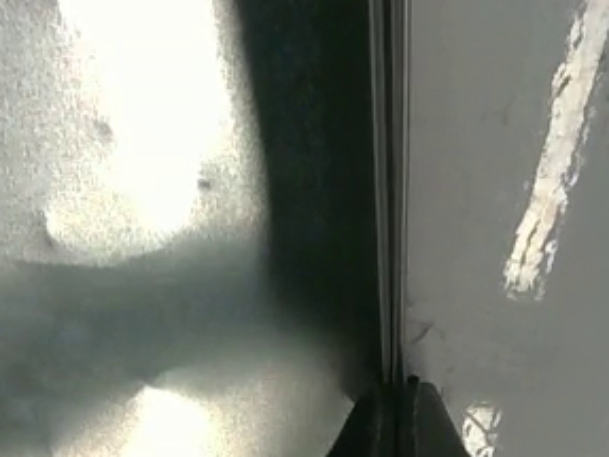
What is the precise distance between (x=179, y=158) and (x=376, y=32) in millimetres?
34

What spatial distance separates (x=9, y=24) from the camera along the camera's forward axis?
118mm

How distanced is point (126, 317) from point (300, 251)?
3.2cm

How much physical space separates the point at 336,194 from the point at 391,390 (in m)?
0.033

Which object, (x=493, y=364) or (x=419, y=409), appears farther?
(x=493, y=364)

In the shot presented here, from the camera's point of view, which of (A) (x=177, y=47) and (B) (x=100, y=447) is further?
(B) (x=100, y=447)

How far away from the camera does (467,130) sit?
12.2 centimetres

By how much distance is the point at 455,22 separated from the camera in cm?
11.5

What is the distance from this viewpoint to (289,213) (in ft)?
0.429

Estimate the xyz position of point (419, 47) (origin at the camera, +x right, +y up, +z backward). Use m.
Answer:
(0.016, 0.025, -0.117)

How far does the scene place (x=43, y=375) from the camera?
0.148 m

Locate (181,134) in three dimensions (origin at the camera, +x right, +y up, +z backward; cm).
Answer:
(-1.7, 1.3, -12.5)

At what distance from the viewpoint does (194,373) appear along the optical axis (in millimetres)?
147

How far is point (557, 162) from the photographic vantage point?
124 millimetres

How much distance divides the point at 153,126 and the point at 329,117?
2.5 centimetres

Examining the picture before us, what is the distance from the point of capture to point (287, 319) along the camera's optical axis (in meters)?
0.141

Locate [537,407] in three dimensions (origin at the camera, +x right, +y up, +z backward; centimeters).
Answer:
(4.4, -3.3, -15.0)

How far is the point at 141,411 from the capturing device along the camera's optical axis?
152 millimetres

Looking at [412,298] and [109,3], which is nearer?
[109,3]

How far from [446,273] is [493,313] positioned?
0.039ft
